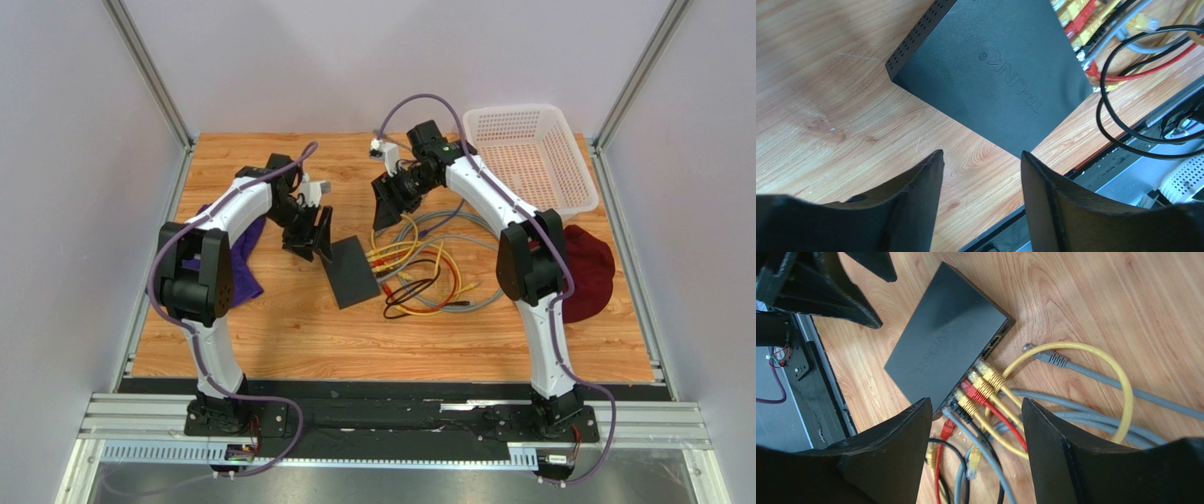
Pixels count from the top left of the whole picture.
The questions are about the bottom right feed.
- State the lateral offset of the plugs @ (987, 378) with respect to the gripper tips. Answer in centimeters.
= 1.1 right
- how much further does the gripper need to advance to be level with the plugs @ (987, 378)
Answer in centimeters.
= 6.8
